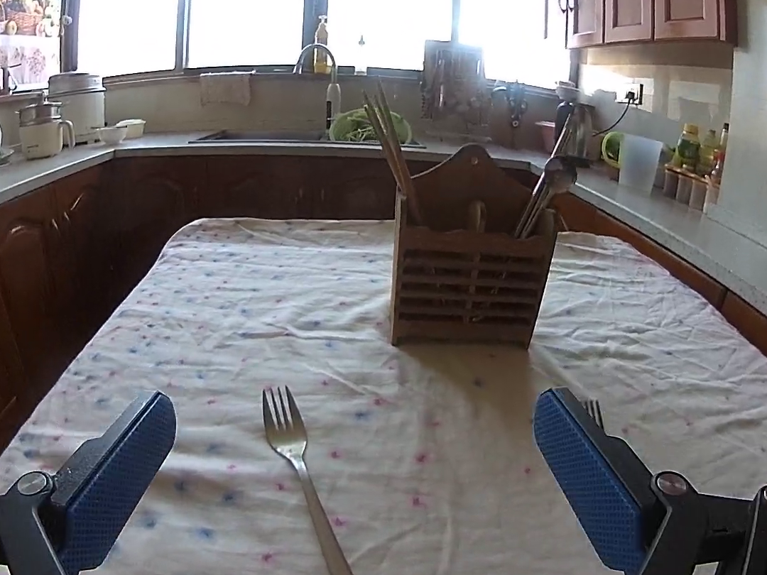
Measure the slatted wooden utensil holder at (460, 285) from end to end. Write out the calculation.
Actual size ≈ 19.2 cm
Edges: (470, 342), (479, 145)
Size in the image = √((479 - 470)² + (342 - 145)²) = 197 px
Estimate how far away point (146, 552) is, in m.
0.186
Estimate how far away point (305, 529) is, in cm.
21.7
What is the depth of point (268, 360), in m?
0.372
